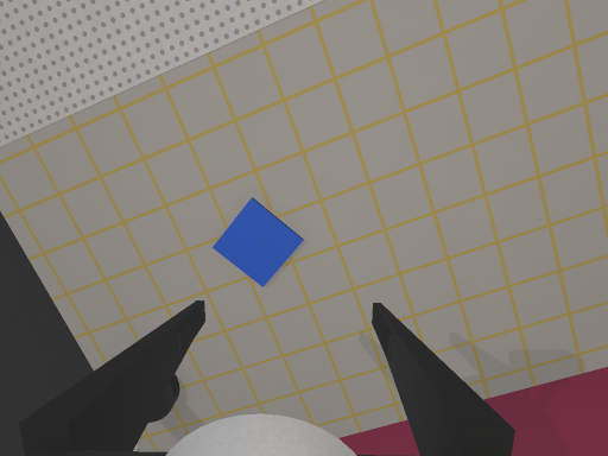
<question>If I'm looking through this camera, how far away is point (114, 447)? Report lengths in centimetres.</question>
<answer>Roughly 9.8 centimetres.</answer>
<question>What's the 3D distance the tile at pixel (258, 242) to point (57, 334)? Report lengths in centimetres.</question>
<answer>Roughly 54.7 centimetres.</answer>
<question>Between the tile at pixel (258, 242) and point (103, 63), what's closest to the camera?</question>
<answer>The tile at pixel (258, 242).</answer>
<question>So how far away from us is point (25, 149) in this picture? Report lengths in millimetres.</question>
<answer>Roughly 353 millimetres.</answer>
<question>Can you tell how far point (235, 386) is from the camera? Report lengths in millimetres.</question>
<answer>Roughly 410 millimetres.</answer>
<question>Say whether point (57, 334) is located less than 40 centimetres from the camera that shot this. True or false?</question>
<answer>False.</answer>
